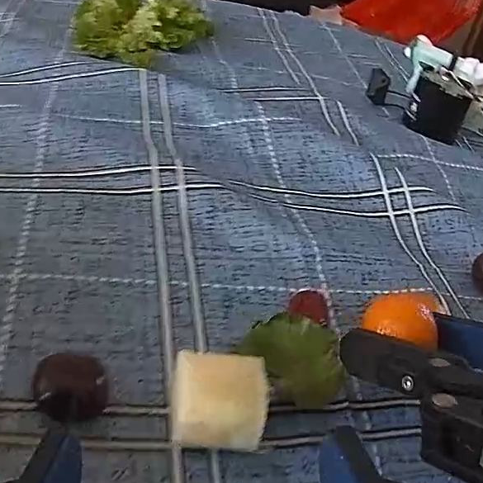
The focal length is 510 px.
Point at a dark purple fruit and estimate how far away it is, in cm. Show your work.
Position in the image: (68, 386)
Edge pixels: (31, 387), (108, 387)
Span in pixels = 108 - 31 = 77 px
Real span ≈ 2.8 cm
Depth = focal length * real span / span in pixels = 510 * 2.8 / 77 = 18.5 cm
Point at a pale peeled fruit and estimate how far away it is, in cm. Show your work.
Position in the image: (220, 394)
Edge pixels: (172, 397), (267, 404)
Span in pixels = sqrt((267 - 172)^2 + (404 - 397)^2) = 95 px
Real span ≈ 3.3 cm
Depth = focal length * real span / span in pixels = 510 * 3.3 / 95 = 17.7 cm
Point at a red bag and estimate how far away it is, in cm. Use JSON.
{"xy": [408, 2], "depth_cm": 98.8}
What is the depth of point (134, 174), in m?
0.291
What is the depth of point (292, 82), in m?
0.448
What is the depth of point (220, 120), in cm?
34.6
